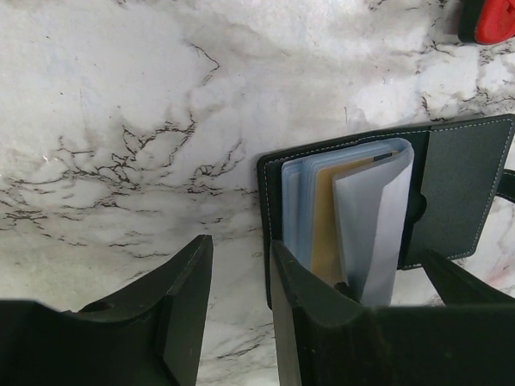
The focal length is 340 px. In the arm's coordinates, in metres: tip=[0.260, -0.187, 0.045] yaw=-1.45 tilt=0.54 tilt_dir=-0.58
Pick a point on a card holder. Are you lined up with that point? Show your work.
Card holder: at (459, 156)
Spot straight below the gripper: (217, 215)
Gap right in the picture ≈ 0.142 m
Gap up in the picture ≈ 0.020 m
Picture right, in the arm's axes = (cos(yaw), sin(yaw)) = (cos(-1.45), sin(-1.45)) = (0.121, -0.993)
Picture up, in the arm's axes = (-sin(yaw), cos(yaw)) = (0.993, 0.121)
Move = gap right × picture right + gap up × picture up = 0.142 × (0.121, -0.993) + 0.020 × (0.993, 0.121) = (0.037, -0.139) m
Target = tip + move = (0.260, -0.187) + (0.037, -0.139) = (0.297, -0.326) m
Length of the move = √(0.037² + (-0.139)²) = 0.144 m
Lined up (within 0.02 m)? 0.144 ≥ 0.02, so no
